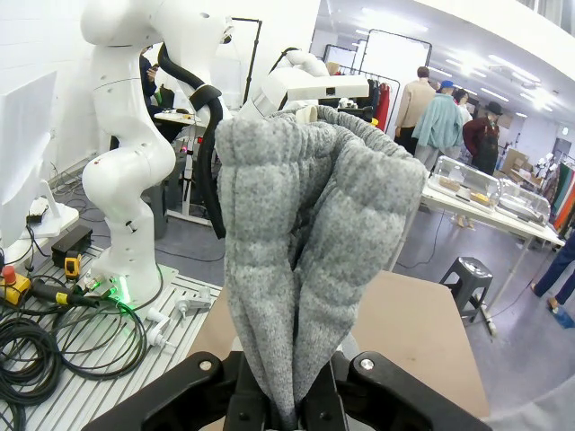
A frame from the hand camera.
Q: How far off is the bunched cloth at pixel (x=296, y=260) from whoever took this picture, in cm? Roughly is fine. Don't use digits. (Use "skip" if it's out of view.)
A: eight centimetres
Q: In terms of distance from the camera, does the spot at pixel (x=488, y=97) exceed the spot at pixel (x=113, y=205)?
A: yes
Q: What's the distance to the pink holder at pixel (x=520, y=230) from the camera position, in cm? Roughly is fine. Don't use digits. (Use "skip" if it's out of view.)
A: skip
